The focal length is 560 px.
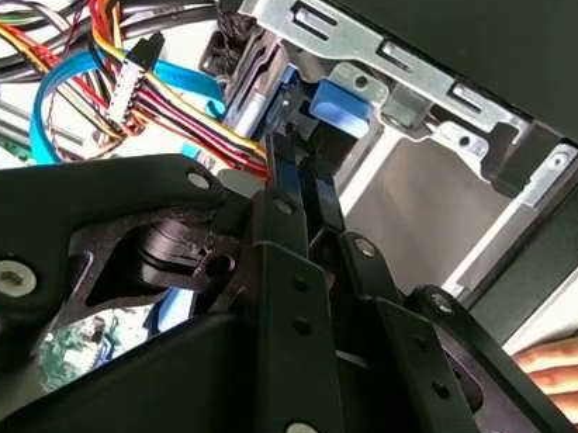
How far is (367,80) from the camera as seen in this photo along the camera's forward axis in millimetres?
154

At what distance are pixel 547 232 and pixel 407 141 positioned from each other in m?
0.144

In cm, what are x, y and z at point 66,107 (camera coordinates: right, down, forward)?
(-12.4, -6.1, 30.1)

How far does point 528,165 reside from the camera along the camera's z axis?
15.8cm

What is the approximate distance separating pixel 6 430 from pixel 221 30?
23.7 cm

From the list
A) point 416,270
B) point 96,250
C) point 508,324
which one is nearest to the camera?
point 96,250

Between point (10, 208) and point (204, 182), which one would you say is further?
point (204, 182)

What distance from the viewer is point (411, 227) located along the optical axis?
0.258 m

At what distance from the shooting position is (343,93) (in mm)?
157

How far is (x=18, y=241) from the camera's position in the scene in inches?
2.93

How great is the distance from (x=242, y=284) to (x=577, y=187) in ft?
0.353

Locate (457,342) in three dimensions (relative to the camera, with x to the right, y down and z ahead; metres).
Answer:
(0.033, 0.025, 0.113)

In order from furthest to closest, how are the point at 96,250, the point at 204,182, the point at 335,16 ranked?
the point at 335,16 → the point at 204,182 → the point at 96,250

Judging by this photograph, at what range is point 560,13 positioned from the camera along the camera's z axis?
135 mm

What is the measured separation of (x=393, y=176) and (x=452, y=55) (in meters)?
0.164

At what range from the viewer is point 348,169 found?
173 mm

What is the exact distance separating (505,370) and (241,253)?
0.182ft

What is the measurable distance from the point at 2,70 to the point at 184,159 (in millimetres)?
176

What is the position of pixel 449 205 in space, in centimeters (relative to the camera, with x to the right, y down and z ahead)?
(6.5, -0.4, 23.1)

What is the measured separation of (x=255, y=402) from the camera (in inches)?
2.71

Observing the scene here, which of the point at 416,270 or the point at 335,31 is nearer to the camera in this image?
the point at 335,31

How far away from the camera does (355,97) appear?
15.9 centimetres

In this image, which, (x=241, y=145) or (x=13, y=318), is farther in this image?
(x=241, y=145)
